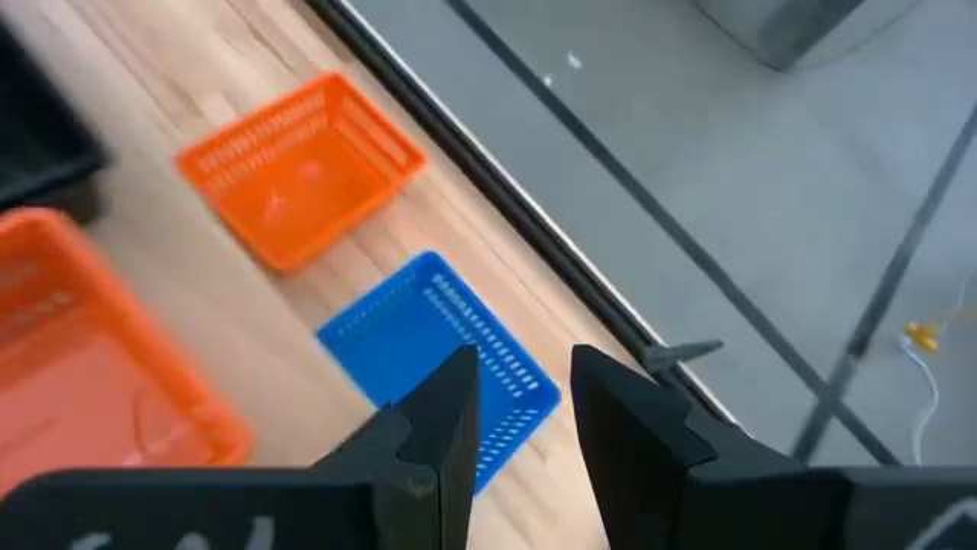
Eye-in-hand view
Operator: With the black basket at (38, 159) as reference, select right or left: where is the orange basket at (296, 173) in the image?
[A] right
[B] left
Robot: A
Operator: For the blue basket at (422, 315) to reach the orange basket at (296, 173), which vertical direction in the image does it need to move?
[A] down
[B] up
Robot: B
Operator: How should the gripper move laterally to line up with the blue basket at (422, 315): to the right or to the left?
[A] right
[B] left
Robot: B
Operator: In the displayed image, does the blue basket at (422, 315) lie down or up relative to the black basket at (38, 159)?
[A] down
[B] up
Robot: A
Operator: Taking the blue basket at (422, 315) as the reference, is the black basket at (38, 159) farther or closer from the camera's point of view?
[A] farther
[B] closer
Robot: B
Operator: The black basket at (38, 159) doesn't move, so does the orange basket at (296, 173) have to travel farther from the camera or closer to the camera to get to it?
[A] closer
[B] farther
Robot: A
